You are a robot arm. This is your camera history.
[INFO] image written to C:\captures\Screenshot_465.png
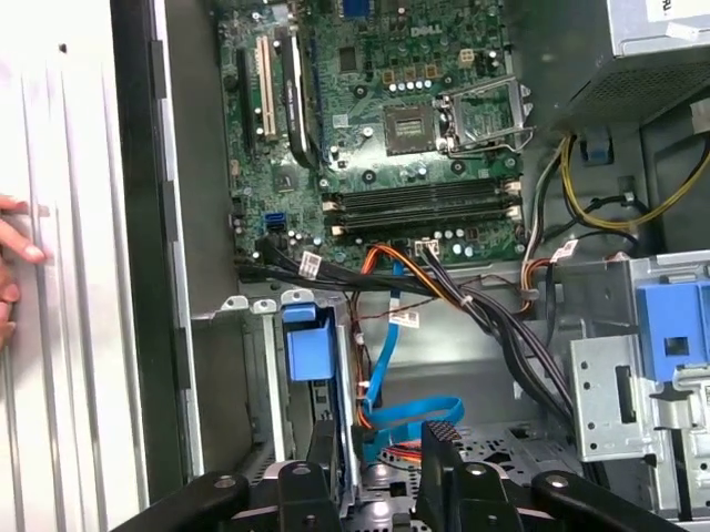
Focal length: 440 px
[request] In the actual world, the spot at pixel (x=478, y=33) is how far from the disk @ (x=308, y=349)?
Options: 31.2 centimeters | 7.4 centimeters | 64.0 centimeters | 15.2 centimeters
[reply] 31.2 centimeters
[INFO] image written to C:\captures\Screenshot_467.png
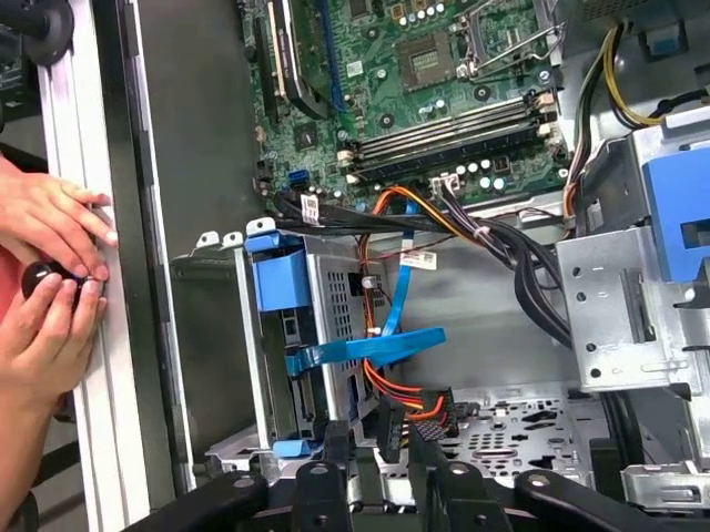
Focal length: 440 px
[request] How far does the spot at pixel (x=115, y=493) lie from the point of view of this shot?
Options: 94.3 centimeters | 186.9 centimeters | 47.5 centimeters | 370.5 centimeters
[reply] 47.5 centimeters
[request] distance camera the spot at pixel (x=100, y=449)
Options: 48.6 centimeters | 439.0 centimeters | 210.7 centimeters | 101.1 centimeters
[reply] 48.6 centimeters
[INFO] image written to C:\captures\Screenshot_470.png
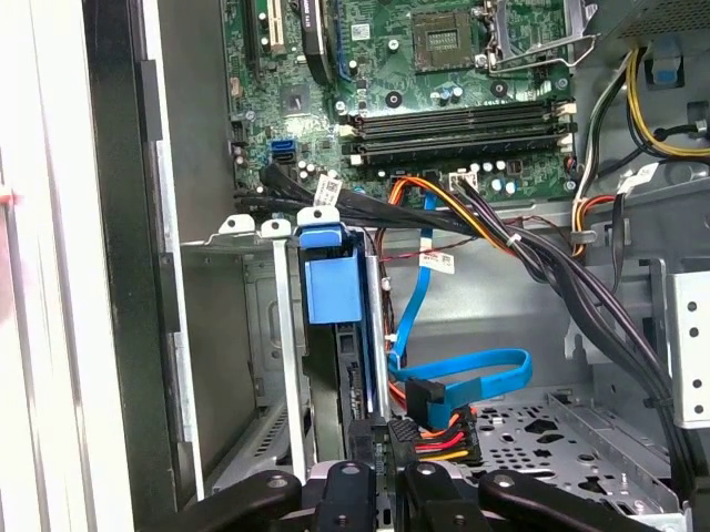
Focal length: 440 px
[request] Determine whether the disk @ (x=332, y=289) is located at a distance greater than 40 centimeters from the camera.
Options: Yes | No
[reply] No
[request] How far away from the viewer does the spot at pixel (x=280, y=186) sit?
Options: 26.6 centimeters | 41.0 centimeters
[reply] 26.6 centimeters
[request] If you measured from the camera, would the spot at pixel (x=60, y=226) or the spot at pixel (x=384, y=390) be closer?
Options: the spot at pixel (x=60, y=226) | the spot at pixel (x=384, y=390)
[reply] the spot at pixel (x=384, y=390)
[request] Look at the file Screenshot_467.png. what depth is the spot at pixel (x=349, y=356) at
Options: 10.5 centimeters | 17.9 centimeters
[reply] 17.9 centimeters
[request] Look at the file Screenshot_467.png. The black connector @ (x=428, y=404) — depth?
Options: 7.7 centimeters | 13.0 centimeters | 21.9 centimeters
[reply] 21.9 centimeters
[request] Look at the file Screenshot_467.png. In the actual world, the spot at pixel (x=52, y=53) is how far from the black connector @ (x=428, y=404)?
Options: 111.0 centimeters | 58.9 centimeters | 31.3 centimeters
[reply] 58.9 centimeters
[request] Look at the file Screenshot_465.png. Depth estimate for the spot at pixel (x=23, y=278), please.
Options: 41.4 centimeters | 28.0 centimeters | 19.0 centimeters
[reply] 41.4 centimeters
